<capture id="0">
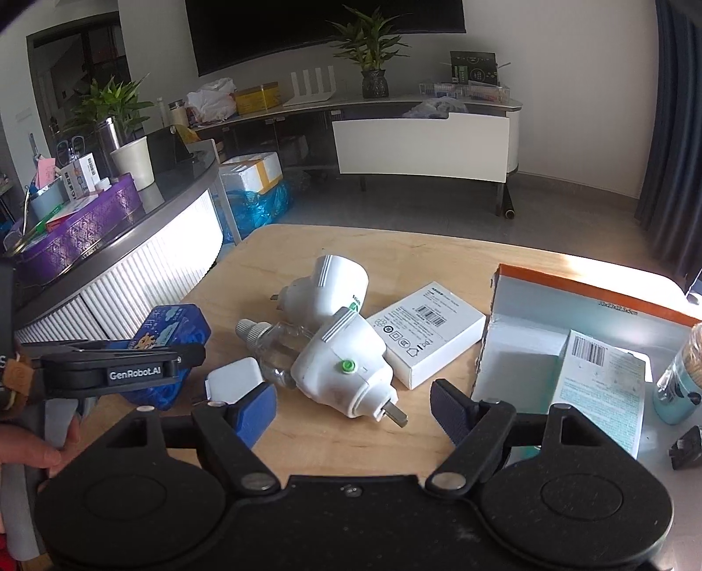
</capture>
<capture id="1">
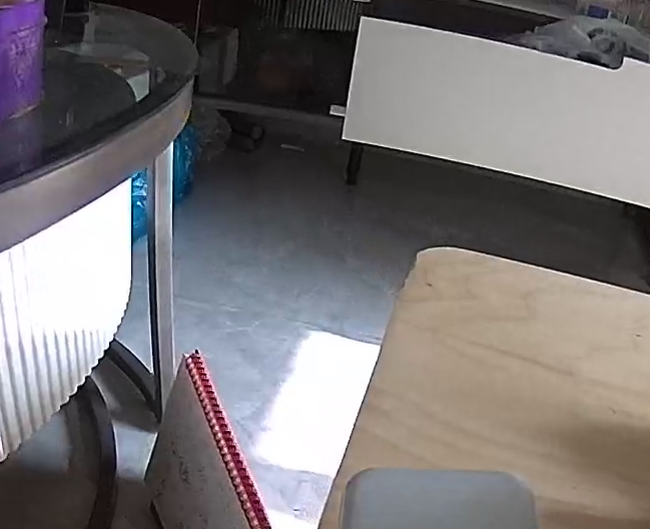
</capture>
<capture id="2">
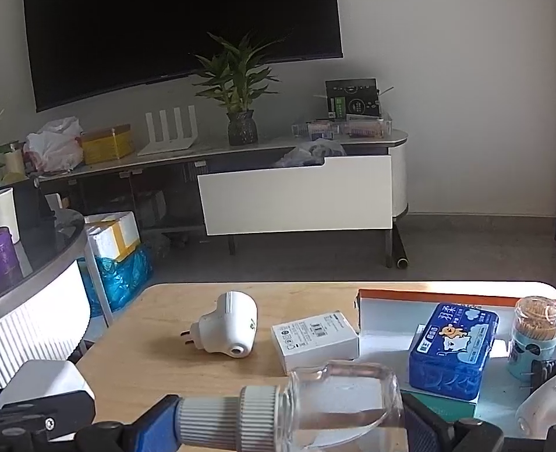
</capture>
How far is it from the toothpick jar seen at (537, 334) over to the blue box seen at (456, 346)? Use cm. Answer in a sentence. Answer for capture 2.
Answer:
I'd say 8.6 centimetres.
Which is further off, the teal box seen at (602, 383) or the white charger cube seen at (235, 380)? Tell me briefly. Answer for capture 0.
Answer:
The white charger cube.
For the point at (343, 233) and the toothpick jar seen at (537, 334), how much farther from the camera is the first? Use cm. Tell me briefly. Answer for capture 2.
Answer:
143.1 centimetres farther.
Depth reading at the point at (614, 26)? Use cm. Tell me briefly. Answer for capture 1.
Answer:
About 107.2 centimetres from the camera.
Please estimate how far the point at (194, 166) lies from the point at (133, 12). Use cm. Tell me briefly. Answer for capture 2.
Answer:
roughly 74.5 centimetres
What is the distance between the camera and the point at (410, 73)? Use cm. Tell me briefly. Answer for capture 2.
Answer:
151.0 centimetres from the camera.
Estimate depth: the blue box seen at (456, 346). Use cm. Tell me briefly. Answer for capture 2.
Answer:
About 30.0 centimetres from the camera.
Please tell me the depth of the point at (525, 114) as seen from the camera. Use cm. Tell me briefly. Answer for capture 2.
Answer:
Somewhere near 144.7 centimetres.
